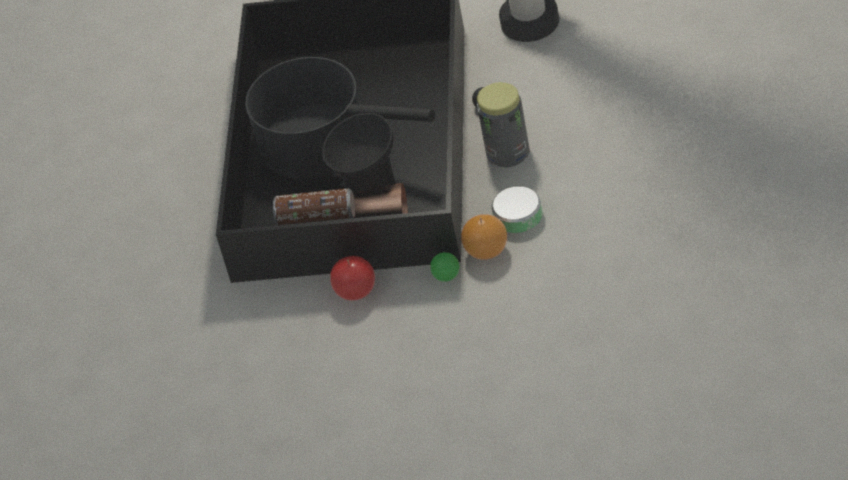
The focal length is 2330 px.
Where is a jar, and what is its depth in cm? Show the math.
Pixel: (503, 124)
Opposite edges: (495, 83), (510, 166)
Span in the image = √((510 - 495)² + (166 - 83)²) = 84 px
Real span ≈ 15.1 cm
Depth = focal length · real span / span in the image = 2330 · 15.1 / 84 = 418.8 cm
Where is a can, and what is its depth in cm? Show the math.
Pixel: (518, 209)
Opposite edges: (492, 210), (541, 210)
Span in the image = 541 - 492 = 49 px
Real span ≈ 8.4 cm
Depth = focal length · real span / span in the image = 2330 · 8.4 / 49 = 399.4 cm
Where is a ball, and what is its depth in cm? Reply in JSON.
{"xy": [444, 267], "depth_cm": 388.9}
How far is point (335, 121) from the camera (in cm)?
407.4
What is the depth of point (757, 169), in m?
3.993
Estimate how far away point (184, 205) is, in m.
4.153
